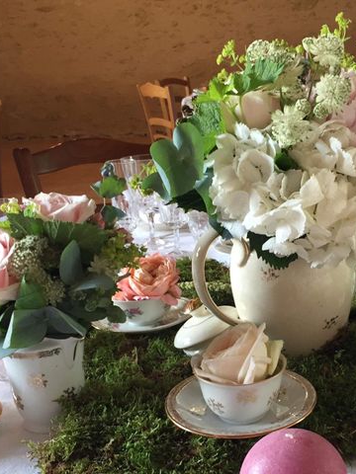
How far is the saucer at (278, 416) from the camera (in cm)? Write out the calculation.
Edges: (164, 410), (316, 401)
Real span ≈ 17.8 cm
Apparent span = √((316 - 164)² + (410 - 401)²) = 152 px
Focal length ≈ 670 px
Distance = focal length · real span / apparent span = 670 · 17.8 / 152 = 78.5 cm
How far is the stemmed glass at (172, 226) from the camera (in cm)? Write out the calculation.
Edges: (171, 204), (175, 257)
Real span ≈ 11.7 cm
Apparent span = √((175 - 171)² + (257 - 204)²) = 53 px
Distance = focal length · real span / apparent span = 670 · 11.7 / 53 = 147.9 cm
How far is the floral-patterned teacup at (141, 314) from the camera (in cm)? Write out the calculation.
Edges: (120, 308), (169, 306)
Real span ≈ 7.8 cm
Apparent span = √((169 - 120)² + (308 - 306)²) = 49 px
Distance = focal length · real span / apparent span = 670 · 7.8 / 49 = 106.7 cm
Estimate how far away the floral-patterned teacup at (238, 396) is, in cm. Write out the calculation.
Edges: (192, 369), (286, 369)
Real span ≈ 10.6 cm
Apparent span = 286 - 192 = 94 px
Distance = focal length · real span / apparent span = 670 · 10.6 / 94 = 75.6 cm
